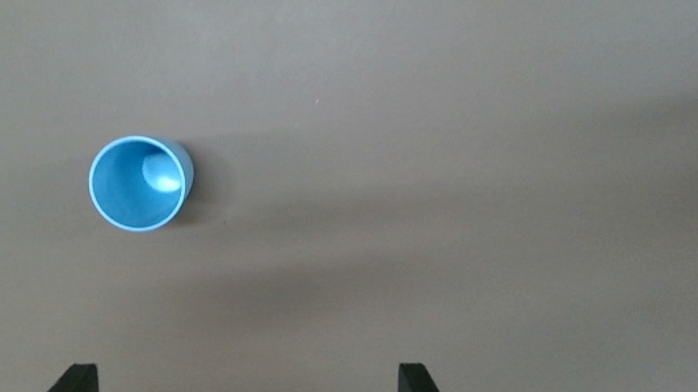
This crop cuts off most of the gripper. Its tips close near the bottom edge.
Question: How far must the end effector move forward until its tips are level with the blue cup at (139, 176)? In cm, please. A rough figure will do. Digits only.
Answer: 34

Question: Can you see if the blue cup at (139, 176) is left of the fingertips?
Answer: Yes

